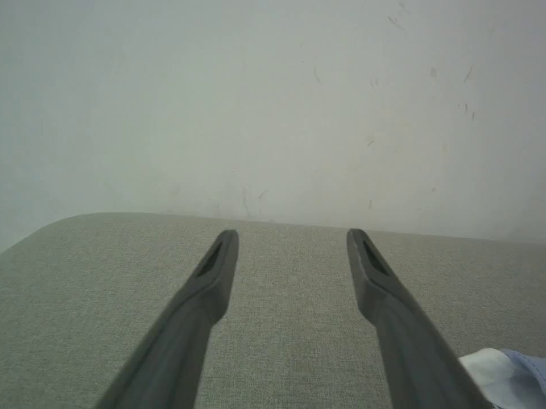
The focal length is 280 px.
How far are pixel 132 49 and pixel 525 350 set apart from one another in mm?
675

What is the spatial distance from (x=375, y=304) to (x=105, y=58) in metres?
0.603

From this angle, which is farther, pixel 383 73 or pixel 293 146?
pixel 293 146

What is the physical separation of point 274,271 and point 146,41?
441 millimetres

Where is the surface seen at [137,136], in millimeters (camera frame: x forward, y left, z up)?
(565, 260, 132)

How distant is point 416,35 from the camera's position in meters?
0.431

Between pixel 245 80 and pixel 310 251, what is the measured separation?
0.321 m

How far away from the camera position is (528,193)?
1.760ft

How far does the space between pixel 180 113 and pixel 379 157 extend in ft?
1.277

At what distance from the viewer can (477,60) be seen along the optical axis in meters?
0.437

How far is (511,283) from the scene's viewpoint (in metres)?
0.328

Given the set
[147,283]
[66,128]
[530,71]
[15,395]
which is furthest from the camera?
[66,128]

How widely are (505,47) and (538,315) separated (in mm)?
435

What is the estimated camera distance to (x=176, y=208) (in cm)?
63.1

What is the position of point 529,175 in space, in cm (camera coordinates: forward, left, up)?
(51.9, -53.4, 5.9)

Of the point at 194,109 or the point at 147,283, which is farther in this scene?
the point at 194,109

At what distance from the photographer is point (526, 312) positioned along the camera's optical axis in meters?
0.277

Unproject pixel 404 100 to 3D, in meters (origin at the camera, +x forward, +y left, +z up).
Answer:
(0.480, -0.237, 0.190)

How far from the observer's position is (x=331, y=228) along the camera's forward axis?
1.487 feet

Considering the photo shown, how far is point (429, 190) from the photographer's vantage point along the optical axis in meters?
0.555

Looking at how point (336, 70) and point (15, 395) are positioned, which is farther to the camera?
point (336, 70)

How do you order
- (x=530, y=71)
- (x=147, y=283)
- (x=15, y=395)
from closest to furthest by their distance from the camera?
(x=15, y=395) < (x=147, y=283) < (x=530, y=71)

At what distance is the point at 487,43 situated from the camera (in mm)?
423
